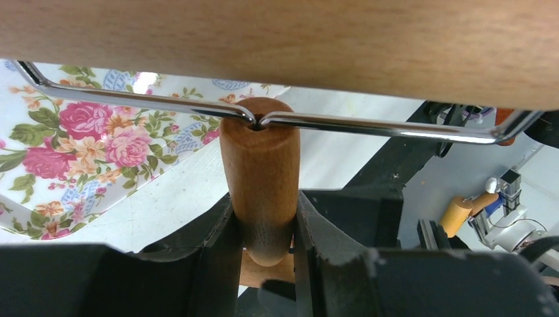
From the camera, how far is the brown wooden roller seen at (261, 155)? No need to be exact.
0.09 m.

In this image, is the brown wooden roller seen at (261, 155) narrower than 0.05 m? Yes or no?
Yes.

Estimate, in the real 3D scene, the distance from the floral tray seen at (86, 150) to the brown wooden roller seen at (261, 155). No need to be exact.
0.17 m.

